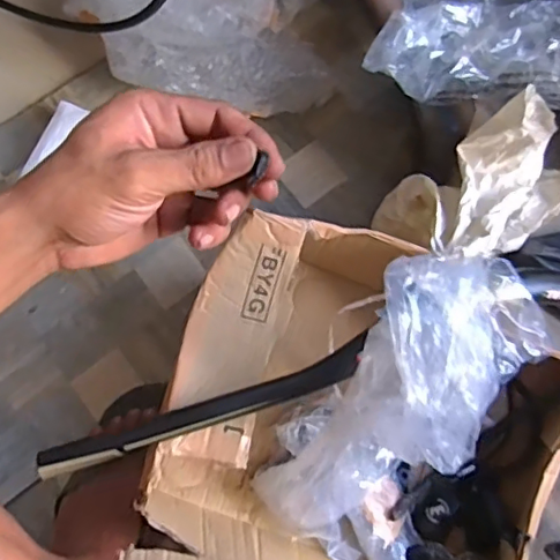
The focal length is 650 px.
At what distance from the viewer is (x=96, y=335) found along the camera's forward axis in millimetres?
765

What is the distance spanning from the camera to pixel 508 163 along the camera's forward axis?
656 millimetres

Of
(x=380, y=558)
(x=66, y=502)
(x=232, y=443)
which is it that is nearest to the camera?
(x=232, y=443)

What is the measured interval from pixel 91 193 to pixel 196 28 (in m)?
0.470

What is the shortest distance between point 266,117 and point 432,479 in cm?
46.1

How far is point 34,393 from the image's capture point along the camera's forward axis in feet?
2.486

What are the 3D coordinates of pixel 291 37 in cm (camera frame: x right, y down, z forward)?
(1.5, -30.9, 80.2)

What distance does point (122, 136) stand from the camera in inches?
12.93

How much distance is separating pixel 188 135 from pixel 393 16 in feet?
1.077

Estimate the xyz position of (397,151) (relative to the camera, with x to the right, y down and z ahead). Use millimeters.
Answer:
(145, -158, 780)

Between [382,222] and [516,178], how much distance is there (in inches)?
5.83

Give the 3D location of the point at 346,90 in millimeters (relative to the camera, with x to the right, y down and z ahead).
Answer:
(84, -237, 788)

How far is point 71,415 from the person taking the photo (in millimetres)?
750

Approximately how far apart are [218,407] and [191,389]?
3.7 cm

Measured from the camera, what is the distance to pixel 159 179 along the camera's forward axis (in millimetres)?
322

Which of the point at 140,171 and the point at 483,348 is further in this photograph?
the point at 483,348

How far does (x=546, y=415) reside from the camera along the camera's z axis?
65.8 centimetres

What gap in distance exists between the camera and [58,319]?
2.529 feet

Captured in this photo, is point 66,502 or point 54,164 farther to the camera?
point 66,502

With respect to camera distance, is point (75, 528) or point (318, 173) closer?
point (75, 528)

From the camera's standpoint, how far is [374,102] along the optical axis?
30.84 inches

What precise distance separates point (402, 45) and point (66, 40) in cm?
53.0

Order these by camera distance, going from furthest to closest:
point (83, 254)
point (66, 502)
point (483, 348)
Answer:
1. point (66, 502)
2. point (483, 348)
3. point (83, 254)
